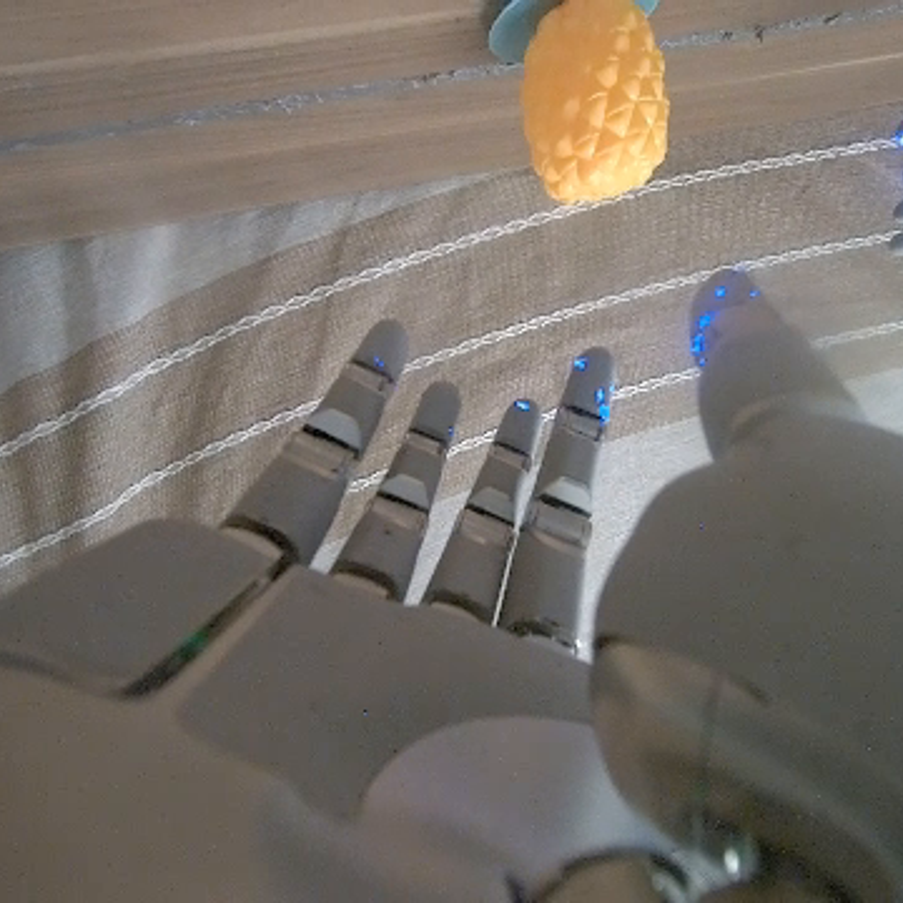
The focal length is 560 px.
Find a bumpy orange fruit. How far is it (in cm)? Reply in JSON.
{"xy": [590, 114], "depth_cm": 29.7}
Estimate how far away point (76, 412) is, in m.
0.612
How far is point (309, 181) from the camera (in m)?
0.537
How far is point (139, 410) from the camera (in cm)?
62.9
